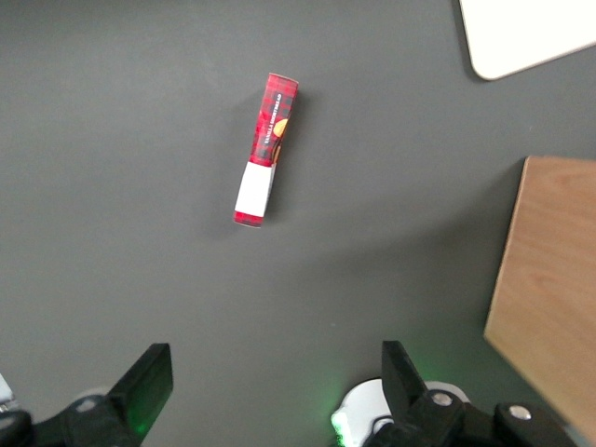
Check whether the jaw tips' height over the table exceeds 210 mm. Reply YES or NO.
YES

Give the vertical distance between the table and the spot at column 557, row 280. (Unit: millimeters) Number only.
141

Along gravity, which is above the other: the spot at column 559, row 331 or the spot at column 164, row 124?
spot at column 559, row 331

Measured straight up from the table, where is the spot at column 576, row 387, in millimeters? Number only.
218

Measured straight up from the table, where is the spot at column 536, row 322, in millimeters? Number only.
125

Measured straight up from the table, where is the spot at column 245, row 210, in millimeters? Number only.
101

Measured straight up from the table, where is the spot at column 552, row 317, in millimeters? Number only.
151

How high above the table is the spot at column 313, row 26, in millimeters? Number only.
0

